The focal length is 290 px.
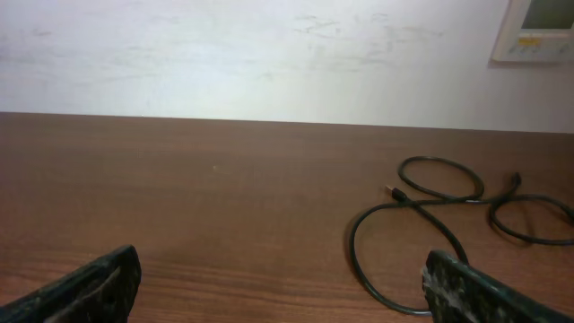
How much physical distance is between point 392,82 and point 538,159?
0.284 meters

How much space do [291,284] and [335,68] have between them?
16.76 inches

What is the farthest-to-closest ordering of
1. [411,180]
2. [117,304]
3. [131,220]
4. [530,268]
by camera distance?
[411,180] → [131,220] → [530,268] → [117,304]

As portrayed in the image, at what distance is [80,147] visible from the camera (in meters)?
0.526

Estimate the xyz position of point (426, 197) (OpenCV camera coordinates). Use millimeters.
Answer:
(197, 53, 403)

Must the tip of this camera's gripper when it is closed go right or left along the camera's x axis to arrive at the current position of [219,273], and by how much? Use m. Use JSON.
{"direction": "left", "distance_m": 0.066}

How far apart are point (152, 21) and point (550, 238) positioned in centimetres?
69.9

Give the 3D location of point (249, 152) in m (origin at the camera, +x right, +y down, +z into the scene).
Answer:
(-0.062, -0.014, 0.513)

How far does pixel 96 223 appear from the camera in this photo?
1.159ft

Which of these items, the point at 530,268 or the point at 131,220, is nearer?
the point at 530,268

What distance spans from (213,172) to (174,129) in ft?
0.655

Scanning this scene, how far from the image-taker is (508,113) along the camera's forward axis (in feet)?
1.919

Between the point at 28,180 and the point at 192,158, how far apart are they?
238mm

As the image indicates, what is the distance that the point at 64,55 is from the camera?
23.53 inches

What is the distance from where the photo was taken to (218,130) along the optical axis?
23.29 inches

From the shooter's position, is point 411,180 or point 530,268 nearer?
point 530,268

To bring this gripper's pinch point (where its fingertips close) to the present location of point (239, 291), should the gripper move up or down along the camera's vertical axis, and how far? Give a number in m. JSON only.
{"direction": "down", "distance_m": 0.089}

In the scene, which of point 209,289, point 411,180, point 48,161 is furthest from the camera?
point 48,161

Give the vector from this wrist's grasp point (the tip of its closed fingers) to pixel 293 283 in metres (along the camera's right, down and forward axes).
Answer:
(0.009, 0.085, 0.189)

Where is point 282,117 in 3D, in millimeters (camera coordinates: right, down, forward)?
(-4, -92, 627)

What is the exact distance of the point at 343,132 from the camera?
58.7 cm

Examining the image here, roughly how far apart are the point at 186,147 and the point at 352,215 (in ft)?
1.048

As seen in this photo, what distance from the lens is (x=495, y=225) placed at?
1.166ft

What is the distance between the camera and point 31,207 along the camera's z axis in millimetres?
378

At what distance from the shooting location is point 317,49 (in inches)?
21.83

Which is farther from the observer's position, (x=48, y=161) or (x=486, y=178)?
(x=48, y=161)

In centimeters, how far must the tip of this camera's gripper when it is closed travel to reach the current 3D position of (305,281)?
20.9
